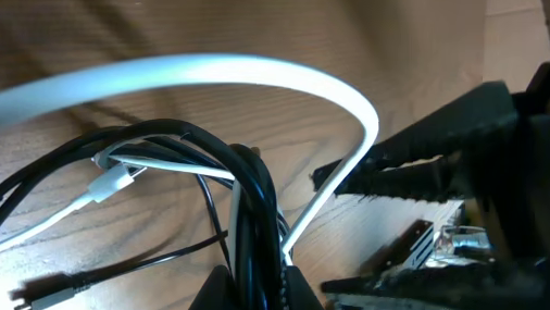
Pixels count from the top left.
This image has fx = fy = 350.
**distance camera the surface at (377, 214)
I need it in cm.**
48.4 cm

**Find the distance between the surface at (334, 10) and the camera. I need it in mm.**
360 mm

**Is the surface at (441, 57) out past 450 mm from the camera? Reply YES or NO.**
YES

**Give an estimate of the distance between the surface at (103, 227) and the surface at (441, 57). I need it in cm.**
59.6 cm

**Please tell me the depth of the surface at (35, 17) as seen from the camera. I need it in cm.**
16.7 cm

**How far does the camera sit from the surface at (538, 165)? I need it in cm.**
12.0 cm

